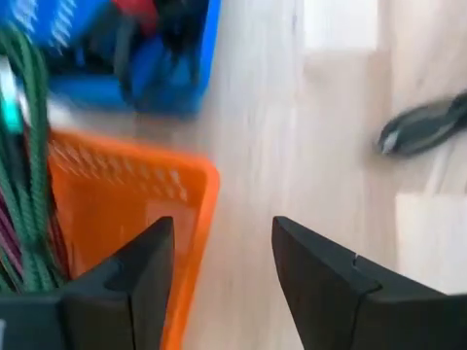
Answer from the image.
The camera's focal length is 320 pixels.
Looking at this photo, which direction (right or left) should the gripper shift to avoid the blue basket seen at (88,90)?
right
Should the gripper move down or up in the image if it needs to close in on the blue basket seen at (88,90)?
up
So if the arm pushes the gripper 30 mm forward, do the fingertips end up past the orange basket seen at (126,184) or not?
no
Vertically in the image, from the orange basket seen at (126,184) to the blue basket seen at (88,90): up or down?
up
